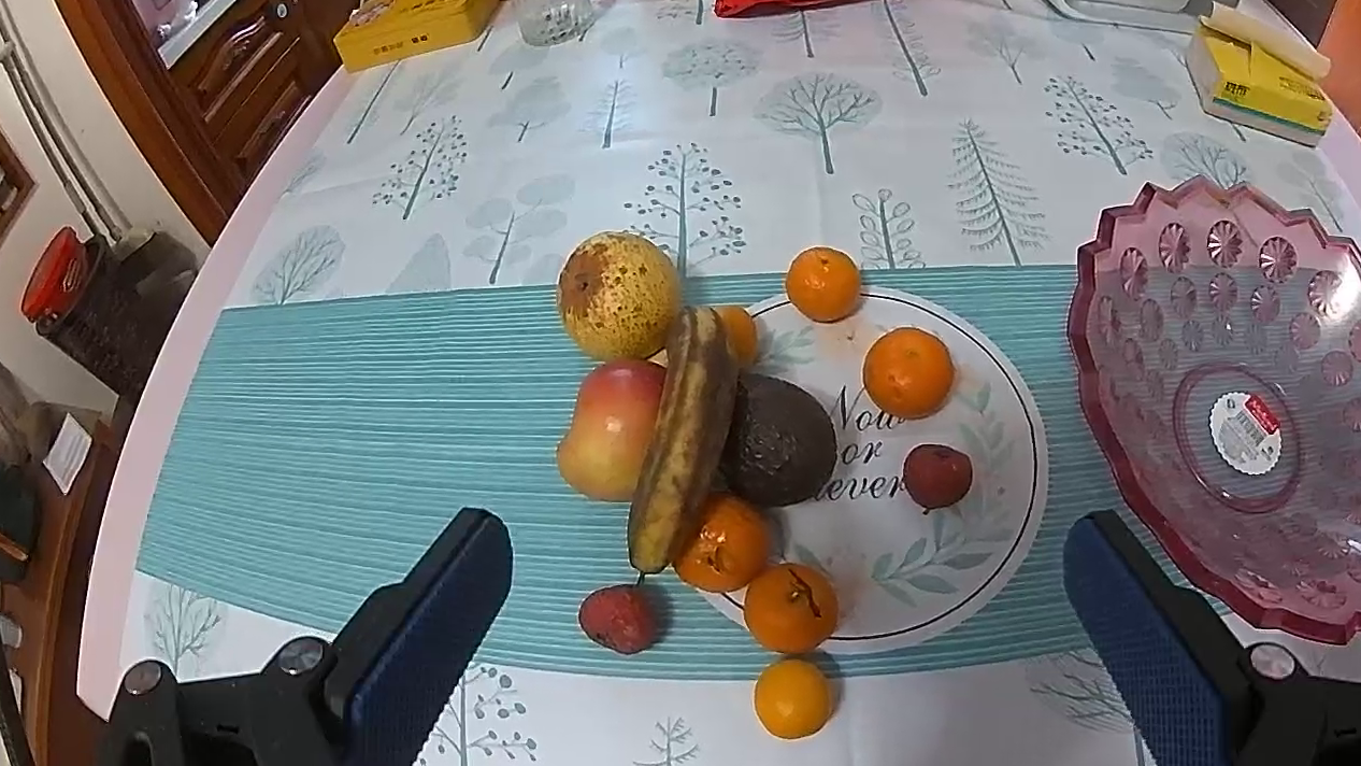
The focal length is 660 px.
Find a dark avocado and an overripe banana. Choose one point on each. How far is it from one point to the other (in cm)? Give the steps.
Dark avocado: pixel (776, 440), depth ≈ 27.9 cm
Overripe banana: pixel (685, 451), depth ≈ 24.8 cm
Offset across the image ≈ 3.5 cm
Depth offset = 27.9 - 24.8 = 3.1 cm
Distance = √(offset across the image² + depth offset²) = √(3.5² + 3.1²) = 4.7 cm
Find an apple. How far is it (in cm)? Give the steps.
Location: (613, 429)
Opposite edges: (587, 496), (633, 360)
Size in the image = √((633 - 587)² + (496 - 360)²) = 144 px
Actual size ≈ 6.5 cm
Distance from the camera = focal length × actual size / size in the image = 660 × 6.5 / 144 = 29.8 cm
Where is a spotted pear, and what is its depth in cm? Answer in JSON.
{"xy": [618, 297], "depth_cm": 32.5}
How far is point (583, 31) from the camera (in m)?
0.591
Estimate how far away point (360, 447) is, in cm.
33.6
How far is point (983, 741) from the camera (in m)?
0.240
